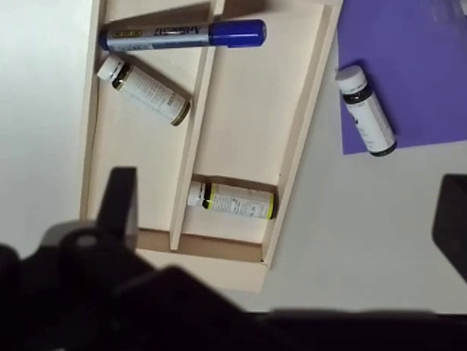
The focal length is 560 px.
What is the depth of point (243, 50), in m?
0.45
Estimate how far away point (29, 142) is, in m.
0.49
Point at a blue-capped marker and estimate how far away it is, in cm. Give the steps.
Position in the image: (241, 33)
Edges: (99, 40), (265, 32)
Apparent size = √((265 - 99)² + (40 - 32)²) = 166 px
Real size ≈ 12.9 cm
Depth = focal length × real size / apparent size = 560 × 12.9 / 166 = 43.5 cm
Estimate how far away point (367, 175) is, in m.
0.50
